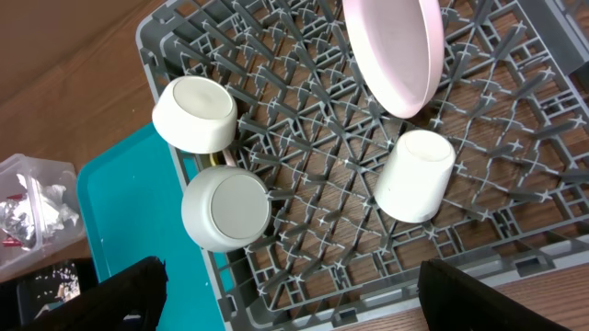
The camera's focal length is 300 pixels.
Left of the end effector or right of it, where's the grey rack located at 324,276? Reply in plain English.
From what I can see, right.

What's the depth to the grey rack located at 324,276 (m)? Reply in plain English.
The camera is 0.412 meters from the grey rack located at 324,276.

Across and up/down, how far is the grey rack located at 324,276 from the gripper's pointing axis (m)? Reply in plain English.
In the gripper frame, pointing the fingers straight at the grey rack located at 324,276 calls for a shift of 0.044 meters right and 0.241 meters down.

